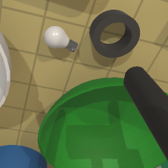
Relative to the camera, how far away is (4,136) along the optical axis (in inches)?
10.85

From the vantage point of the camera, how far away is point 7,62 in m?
0.13

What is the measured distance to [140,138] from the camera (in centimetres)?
27.0

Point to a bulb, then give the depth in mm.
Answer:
(59,39), 160 mm

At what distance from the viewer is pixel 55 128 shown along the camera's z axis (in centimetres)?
23.8
